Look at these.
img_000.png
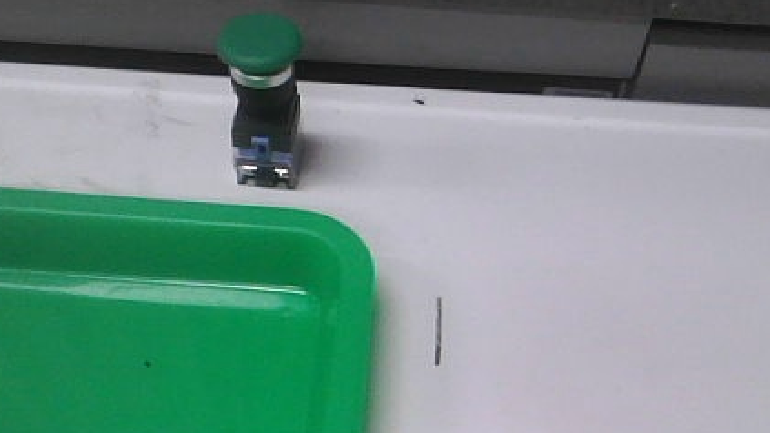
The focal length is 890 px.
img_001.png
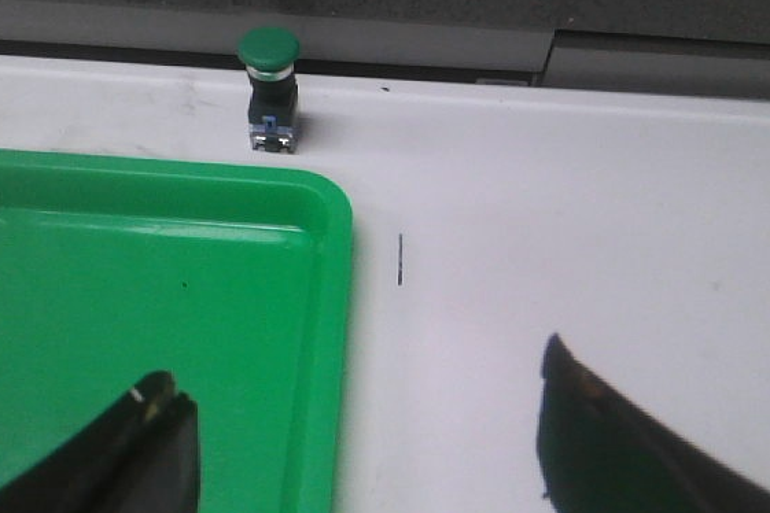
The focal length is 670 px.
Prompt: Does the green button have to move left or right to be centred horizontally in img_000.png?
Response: right

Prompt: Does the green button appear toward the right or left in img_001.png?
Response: left

